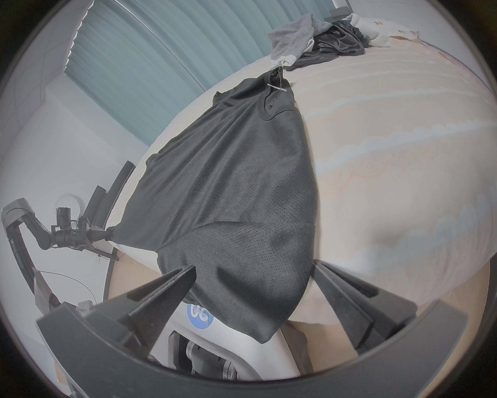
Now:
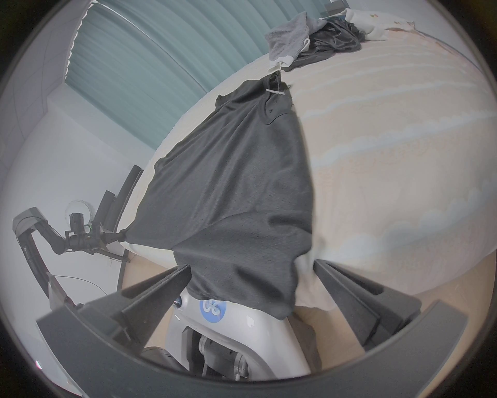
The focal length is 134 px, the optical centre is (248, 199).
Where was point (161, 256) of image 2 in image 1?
[146, 257]
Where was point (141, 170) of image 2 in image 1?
[134, 166]
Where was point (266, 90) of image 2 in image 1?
[267, 85]
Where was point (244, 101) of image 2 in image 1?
[243, 97]
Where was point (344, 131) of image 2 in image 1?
[350, 130]
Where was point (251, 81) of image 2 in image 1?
[251, 79]
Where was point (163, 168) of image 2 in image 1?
[154, 164]
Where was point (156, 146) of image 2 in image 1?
[150, 142]
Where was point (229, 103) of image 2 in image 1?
[227, 99]
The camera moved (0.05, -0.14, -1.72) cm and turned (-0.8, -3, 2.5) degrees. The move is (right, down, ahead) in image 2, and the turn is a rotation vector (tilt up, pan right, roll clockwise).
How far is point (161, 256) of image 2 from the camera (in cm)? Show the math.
Match in image 1: (146, 257)
Lens distortion: too large to triangulate
Depth by eye ≈ 20.8 cm
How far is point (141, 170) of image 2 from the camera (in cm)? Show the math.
Match in image 1: (134, 166)
Lens distortion: too large to triangulate
Depth by eye ≈ 204.7 cm
